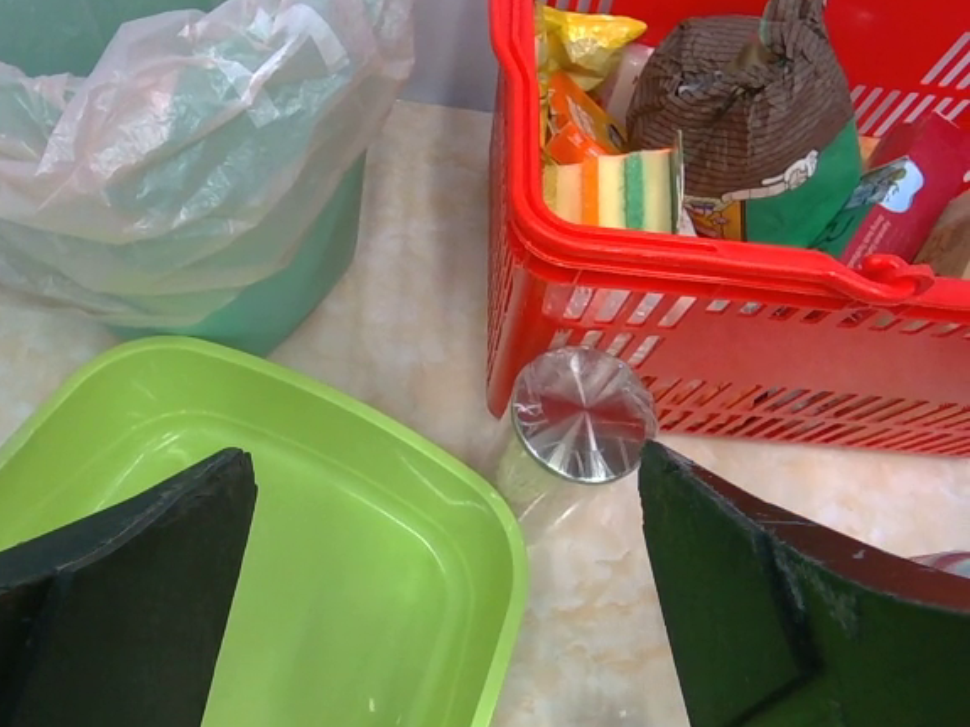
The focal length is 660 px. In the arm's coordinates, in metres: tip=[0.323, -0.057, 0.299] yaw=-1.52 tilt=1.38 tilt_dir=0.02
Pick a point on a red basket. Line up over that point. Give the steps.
Red basket: pixel (754, 341)
Spot straight below the gripper: (382, 635)
Gap right in the picture ~ 0.167 m
Gap up in the picture ~ 0.116 m
Picture right, in the arm's axes = (cos(yaw), sin(yaw)) = (cos(-1.52), sin(-1.52)) = (0.051, -0.999)
Picture up, in the arm's axes = (-sin(yaw), cos(yaw)) = (0.999, 0.051)
Move = gap right * picture right + gap up * picture up = 0.167 * (0.051, -0.999) + 0.116 * (0.999, 0.051) = (0.124, -0.161) m
Target = tip + move = (0.323, -0.057) + (0.124, -0.161) = (0.447, -0.218) m
Distance to move = sqrt(0.124**2 + (-0.161)**2) = 0.203 m
Lined up already (within 0.02 m)? 0.203 >= 0.02, so no
